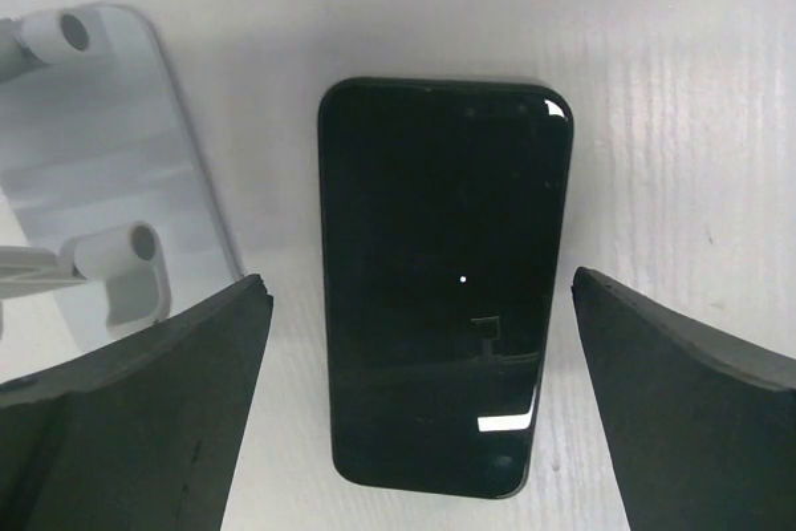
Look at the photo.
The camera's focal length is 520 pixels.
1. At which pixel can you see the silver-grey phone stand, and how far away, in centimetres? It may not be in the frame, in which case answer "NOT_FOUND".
(94,186), 16.8 centimetres
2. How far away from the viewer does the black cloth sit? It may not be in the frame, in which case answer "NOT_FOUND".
NOT_FOUND
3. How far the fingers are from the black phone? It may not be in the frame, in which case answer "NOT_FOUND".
My estimate: 1.5 centimetres.
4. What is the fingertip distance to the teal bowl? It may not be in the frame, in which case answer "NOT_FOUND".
NOT_FOUND
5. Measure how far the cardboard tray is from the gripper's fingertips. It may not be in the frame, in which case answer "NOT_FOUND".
NOT_FOUND
